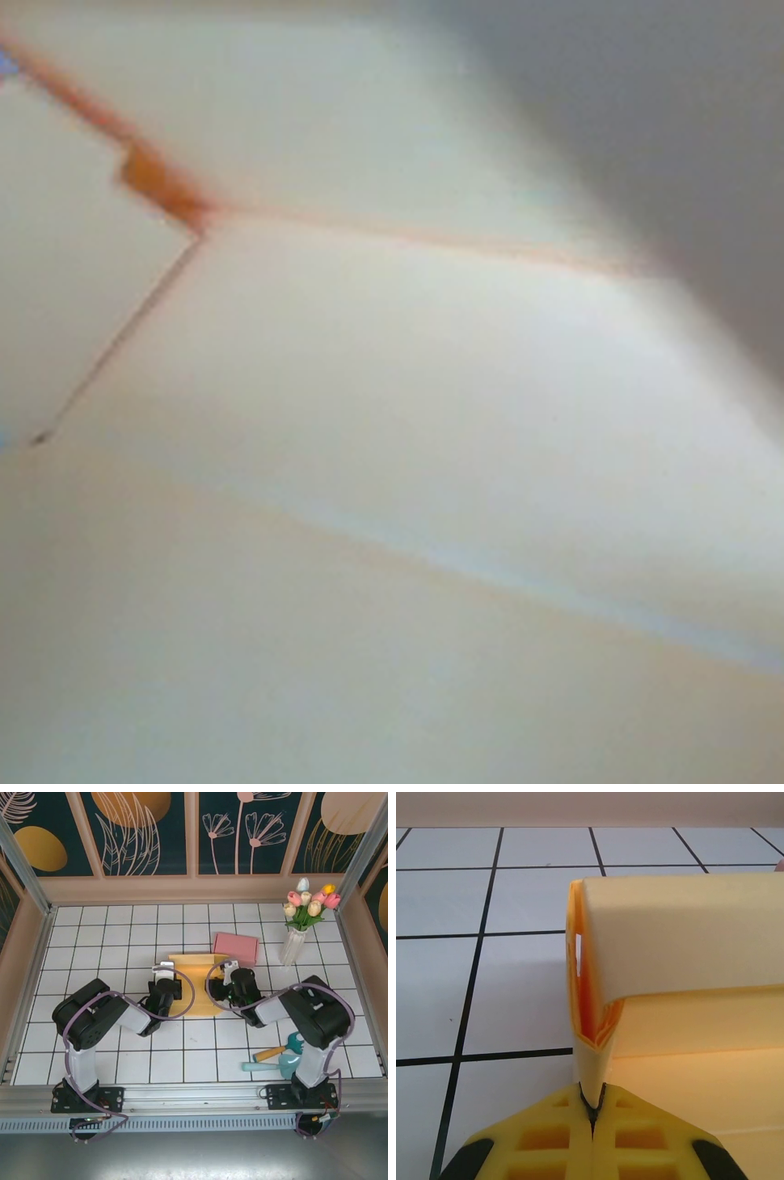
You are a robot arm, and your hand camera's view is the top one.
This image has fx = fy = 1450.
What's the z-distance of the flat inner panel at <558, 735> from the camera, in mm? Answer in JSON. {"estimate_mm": 145}
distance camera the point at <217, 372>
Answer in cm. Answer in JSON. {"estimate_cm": 20.0}
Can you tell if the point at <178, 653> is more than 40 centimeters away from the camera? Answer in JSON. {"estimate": false}
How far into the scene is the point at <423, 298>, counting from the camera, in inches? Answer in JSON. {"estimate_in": 7.3}
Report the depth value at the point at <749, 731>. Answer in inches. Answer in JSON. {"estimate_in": 5.3}
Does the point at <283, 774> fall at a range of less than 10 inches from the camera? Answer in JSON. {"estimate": true}
